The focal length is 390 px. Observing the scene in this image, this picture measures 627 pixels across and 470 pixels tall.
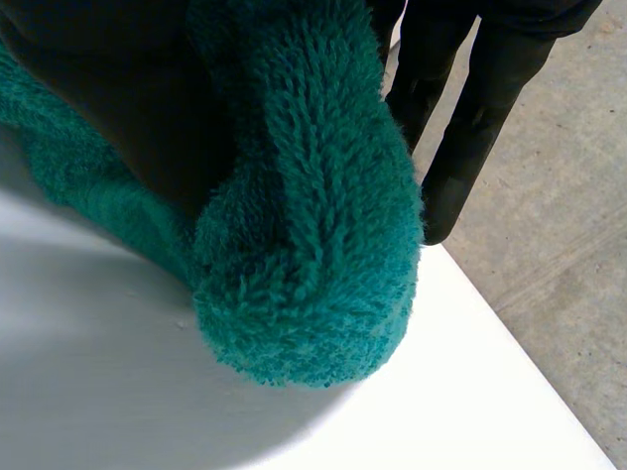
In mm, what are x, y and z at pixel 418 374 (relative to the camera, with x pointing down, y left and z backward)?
(81, -61, -227)

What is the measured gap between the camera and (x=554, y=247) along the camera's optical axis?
23.07 inches

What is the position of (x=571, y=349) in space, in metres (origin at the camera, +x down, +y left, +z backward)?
(0.159, -0.359, -0.542)

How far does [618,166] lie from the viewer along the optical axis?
560mm

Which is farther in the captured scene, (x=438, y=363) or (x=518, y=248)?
(x=518, y=248)

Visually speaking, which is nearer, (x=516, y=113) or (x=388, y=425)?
(x=388, y=425)

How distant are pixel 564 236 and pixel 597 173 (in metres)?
0.104

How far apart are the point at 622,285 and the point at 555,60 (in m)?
0.379

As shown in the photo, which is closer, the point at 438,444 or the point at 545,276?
the point at 438,444

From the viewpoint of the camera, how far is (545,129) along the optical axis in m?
0.634

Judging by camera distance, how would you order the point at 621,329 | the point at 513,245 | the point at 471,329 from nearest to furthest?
1. the point at 471,329
2. the point at 621,329
3. the point at 513,245

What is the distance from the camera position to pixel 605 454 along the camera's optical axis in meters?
0.495

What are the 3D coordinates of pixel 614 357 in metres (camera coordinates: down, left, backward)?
(0.161, -0.395, -0.513)

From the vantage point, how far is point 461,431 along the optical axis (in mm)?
221

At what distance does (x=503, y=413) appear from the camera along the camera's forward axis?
293 millimetres

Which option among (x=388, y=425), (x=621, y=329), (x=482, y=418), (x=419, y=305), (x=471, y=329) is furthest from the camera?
(x=621, y=329)

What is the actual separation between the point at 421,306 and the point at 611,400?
38.1cm

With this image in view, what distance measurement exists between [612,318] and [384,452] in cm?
52.3

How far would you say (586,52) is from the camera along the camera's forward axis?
0.622 m

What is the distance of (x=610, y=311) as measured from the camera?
526 millimetres

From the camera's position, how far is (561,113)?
624mm

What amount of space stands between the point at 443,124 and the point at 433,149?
0.051 meters

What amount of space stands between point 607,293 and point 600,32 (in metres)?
0.414
